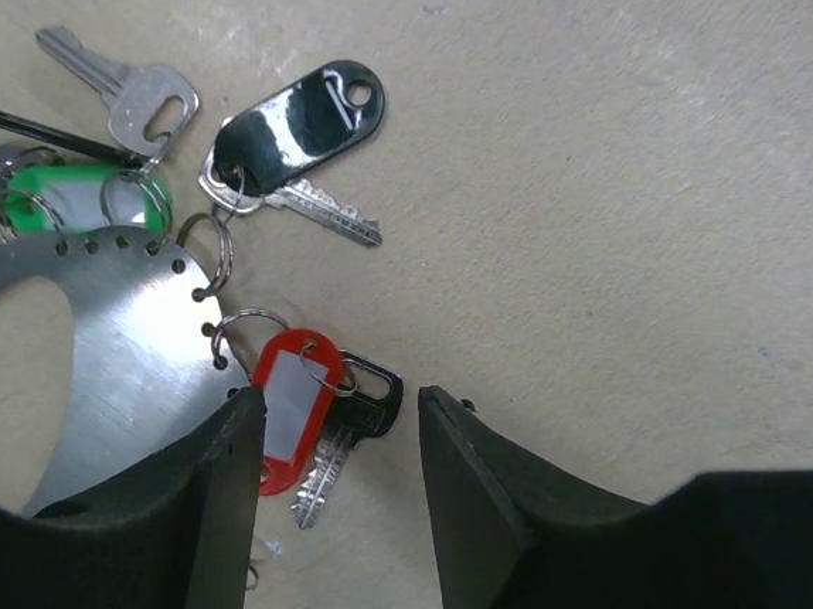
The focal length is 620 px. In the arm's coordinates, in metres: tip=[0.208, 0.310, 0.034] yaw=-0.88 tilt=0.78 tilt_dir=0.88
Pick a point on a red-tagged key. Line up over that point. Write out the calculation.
Red-tagged key: at (299, 397)
Where the gripper would land: (355, 370)
Error right in the image: about -0.015 m
Error up in the image: about -0.007 m
Image right, in the arm's axes = (cos(yaw), sin(yaw)) = (cos(-0.88), sin(-0.88)) = (0.637, -0.771)
Image up, in the arm's axes = (-sin(yaw), cos(yaw)) = (0.771, 0.637)
Move = error right * image right + error up * image up = -0.015 * (0.637, -0.771) + (-0.007) * (0.771, 0.637) = (-0.015, 0.007) m
Goal = tip + move = (0.208, 0.310) + (-0.015, 0.007) = (0.193, 0.317) m
Distance to move = sqrt((-0.015)^2 + 0.007^2) = 0.017 m
Lined up before moving (within 0.02 m)? 0.017 < 0.02, so yes
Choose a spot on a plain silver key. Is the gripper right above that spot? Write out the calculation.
Plain silver key: at (136, 88)
Where the gripper would land: (355, 370)
Error right in the image: about -0.061 m
Error up in the image: about 0.078 m
Image right, in the arm's axes = (cos(yaw), sin(yaw)) = (cos(-0.88), sin(-0.88)) = (0.637, -0.771)
Image up, in the arm's axes = (-sin(yaw), cos(yaw)) = (0.771, 0.637)
Move = error right * image right + error up * image up = -0.061 * (0.637, -0.771) + 0.078 * (0.771, 0.637) = (0.021, 0.097) m
Goal = tip + move = (0.208, 0.310) + (0.021, 0.097) = (0.229, 0.407) m
Distance to move = sqrt(0.021^2 + 0.097^2) = 0.099 m
Lined up (within 0.02 m)? 0.099 >= 0.02, so no
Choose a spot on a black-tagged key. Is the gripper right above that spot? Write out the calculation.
Black-tagged key: at (319, 116)
Where the gripper would land: (355, 370)
Error right in the image: about -0.009 m
Error up in the image: about 0.068 m
Image right, in the arm's axes = (cos(yaw), sin(yaw)) = (cos(-0.88), sin(-0.88)) = (0.637, -0.771)
Image up, in the arm's axes = (-sin(yaw), cos(yaw)) = (0.771, 0.637)
Move = error right * image right + error up * image up = -0.009 * (0.637, -0.771) + 0.068 * (0.771, 0.637) = (0.047, 0.050) m
Goal = tip + move = (0.208, 0.310) + (0.047, 0.050) = (0.255, 0.360) m
Distance to move = sqrt(0.047^2 + 0.050^2) = 0.069 m
Lined up (within 0.02 m)? 0.069 >= 0.02, so no
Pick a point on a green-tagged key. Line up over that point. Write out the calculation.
Green-tagged key: at (65, 184)
Where the gripper would land: (355, 370)
Error right in the image: about -0.082 m
Error up in the image: about 0.051 m
Image right, in the arm's axes = (cos(yaw), sin(yaw)) = (cos(-0.88), sin(-0.88)) = (0.637, -0.771)
Image up, in the arm's axes = (-sin(yaw), cos(yaw)) = (0.771, 0.637)
Move = error right * image right + error up * image up = -0.082 * (0.637, -0.771) + 0.051 * (0.771, 0.637) = (-0.013, 0.096) m
Goal = tip + move = (0.208, 0.310) + (-0.013, 0.096) = (0.195, 0.406) m
Distance to move = sqrt((-0.013)^2 + 0.096^2) = 0.097 m
Lined up before moving (within 0.02 m)? 0.097 >= 0.02, so no
